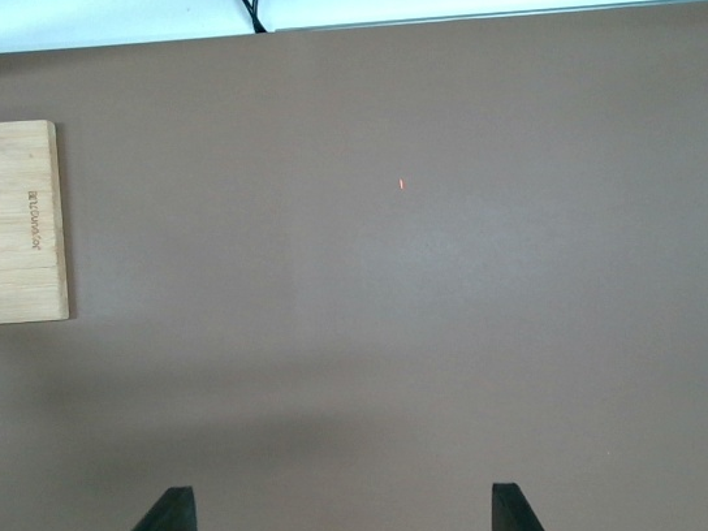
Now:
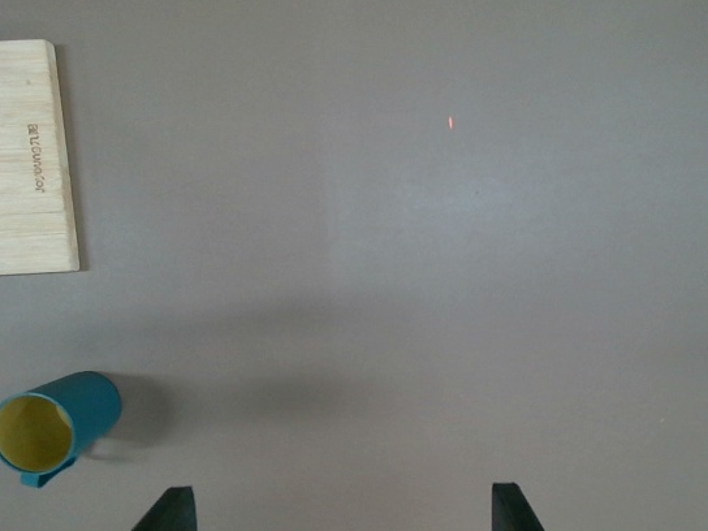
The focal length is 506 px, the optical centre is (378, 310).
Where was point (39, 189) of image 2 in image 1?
[35, 247]
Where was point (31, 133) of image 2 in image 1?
[31, 198]
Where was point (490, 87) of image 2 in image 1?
[435, 153]
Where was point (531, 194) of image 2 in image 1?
[476, 245]
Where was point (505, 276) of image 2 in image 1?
[455, 320]
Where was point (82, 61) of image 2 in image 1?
[78, 137]
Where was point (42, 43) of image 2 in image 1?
[44, 123]
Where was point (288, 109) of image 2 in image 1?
[257, 175]
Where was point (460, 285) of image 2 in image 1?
[413, 328]
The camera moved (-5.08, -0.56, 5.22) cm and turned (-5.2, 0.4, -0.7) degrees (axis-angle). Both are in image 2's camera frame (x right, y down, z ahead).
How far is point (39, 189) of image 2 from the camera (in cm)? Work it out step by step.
Match in image 1: (35, 247)
Lens distortion: small
With the camera's turn undone = (35, 247) rotated by (5.2, -0.4, 0.7) degrees = (25, 195)
Disparity in x = 25 - 39 = -14 px
Pixels from centre = 25 - 378 = -353 px
Depth = (focal length · move right - pixels from centre · move ahead) / disparity = (506 · (-5.08) - (-353) · 5.22) / (-14) = (-2570.48 - (-1842.66)) / (-14) = -727.82 / (-14) = 52.0 cm
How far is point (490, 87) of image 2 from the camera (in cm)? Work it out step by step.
Match in image 1: (435, 153)
Lens distortion: small
With the camera's turn undone = (435, 153) rotated by (5.2, -0.4, 0.7) degrees = (436, 102)
Disparity in x = 436 - 490 = -54 px
Pixels from centre = 436 - 378 = 58 px
Depth = (focal length · move right - pixels from centre · move ahead) / disparity = (506 · (-5.08) - 58 · 5.22) / (-54) = (-2570.48 - 302.76) / (-54) = -2873.24 / (-54) = 53.2 cm
